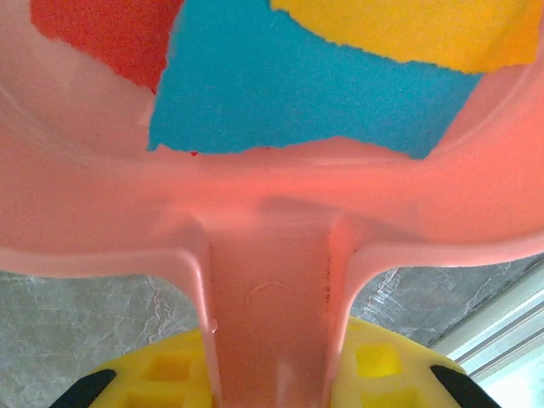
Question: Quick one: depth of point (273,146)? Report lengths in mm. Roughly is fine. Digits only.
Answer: 75

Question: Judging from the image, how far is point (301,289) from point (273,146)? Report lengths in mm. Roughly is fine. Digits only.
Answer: 32

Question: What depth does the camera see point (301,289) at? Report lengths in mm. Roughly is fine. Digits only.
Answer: 65

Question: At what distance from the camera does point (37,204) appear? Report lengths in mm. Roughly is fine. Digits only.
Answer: 65

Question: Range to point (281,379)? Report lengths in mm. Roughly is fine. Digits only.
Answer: 70

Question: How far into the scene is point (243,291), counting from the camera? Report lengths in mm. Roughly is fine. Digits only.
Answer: 65

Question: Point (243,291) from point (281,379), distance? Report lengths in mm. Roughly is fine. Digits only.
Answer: 22

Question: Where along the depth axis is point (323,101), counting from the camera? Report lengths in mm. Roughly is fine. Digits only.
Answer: 73

